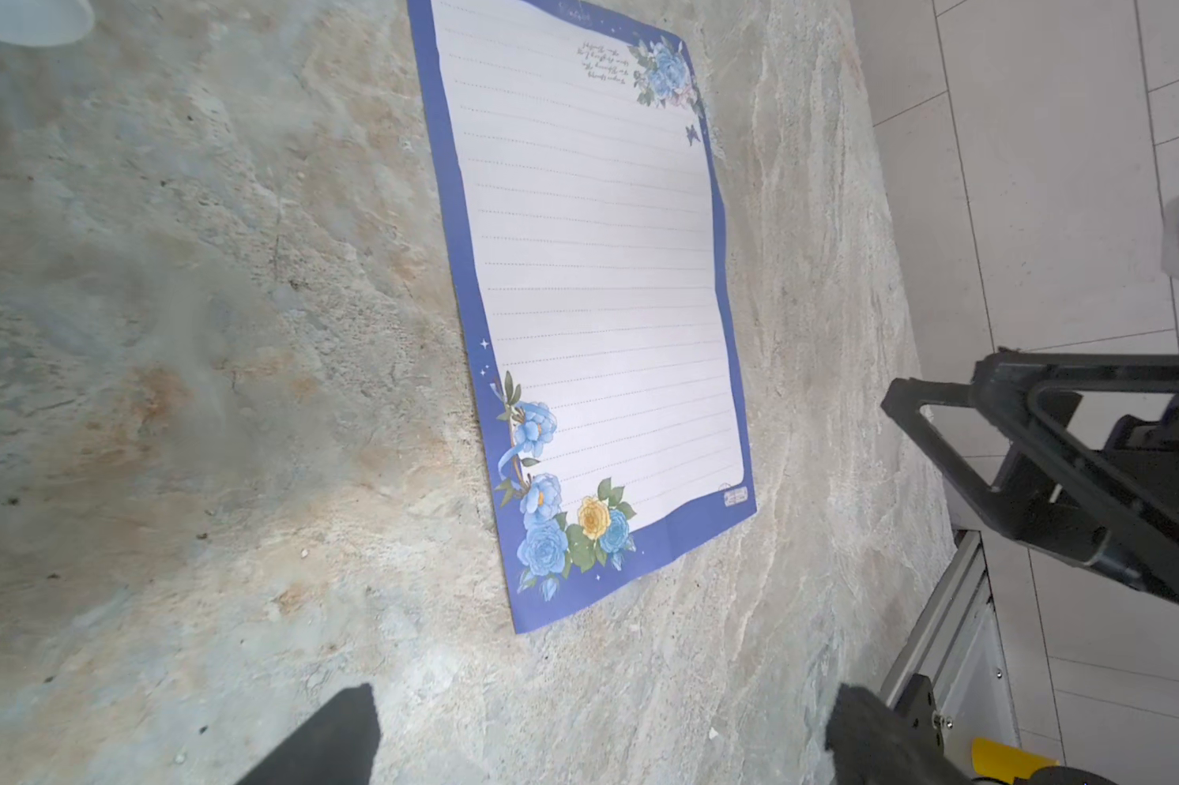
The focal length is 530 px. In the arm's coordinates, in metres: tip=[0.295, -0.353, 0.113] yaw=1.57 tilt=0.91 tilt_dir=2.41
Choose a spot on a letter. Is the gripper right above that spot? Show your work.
Letter: pixel (593, 275)
Spot straight below the gripper: (385, 621)
Gap right in the picture ≈ 0.083 m
Gap up in the picture ≈ 0.131 m
Picture right, in the arm's axes = (cos(yaw), sin(yaw)) = (cos(1.57), sin(1.57)) = (0.001, 1.000)
Picture up, in the arm's axes = (-sin(yaw), cos(yaw)) = (-1.000, 0.001)
Move = gap right × picture right + gap up × picture up = 0.083 × (0.001, 1.000) + 0.131 × (-1.000, 0.001) = (-0.131, 0.083) m
Target = tip + move = (0.295, -0.353) + (-0.131, 0.083) = (0.164, -0.270) m
Distance to move = √((-0.131)² + 0.083²) = 0.155 m
Lined up (within 0.02 m)? 0.155 ≥ 0.02, so no
